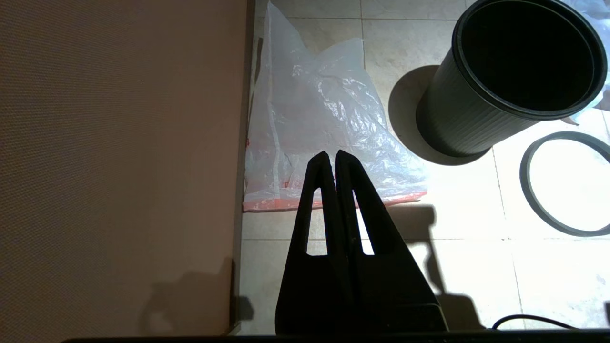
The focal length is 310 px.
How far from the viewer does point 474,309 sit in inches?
26.38

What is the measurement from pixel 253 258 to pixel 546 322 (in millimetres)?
635

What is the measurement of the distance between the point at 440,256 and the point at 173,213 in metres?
0.581

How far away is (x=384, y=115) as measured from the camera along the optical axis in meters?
0.739

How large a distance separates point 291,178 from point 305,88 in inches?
7.55

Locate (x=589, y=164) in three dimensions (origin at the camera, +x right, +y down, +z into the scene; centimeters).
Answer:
(68.9, -2.4, 75.6)

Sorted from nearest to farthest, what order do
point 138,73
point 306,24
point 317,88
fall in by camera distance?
point 138,73 < point 317,88 < point 306,24

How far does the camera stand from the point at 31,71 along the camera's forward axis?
18.8 cm

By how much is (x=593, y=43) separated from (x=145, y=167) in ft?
2.375

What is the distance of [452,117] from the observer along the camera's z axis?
617 mm

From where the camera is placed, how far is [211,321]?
1.623ft

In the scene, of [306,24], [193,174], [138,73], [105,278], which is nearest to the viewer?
[105,278]

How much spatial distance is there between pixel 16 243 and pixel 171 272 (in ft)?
0.626

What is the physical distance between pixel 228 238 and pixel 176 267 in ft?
0.714

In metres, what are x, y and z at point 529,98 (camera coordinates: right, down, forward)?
(0.483, -0.162, 0.672)

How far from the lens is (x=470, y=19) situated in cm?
56.0

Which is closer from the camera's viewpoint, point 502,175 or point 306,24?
point 502,175

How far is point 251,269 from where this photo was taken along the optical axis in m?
0.682

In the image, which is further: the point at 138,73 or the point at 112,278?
the point at 138,73

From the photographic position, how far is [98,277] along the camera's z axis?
0.771 ft

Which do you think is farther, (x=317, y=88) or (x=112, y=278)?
(x=317, y=88)

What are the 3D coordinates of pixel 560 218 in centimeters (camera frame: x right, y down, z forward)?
(59.2, 10.2, 72.2)

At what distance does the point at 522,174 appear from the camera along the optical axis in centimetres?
75.0
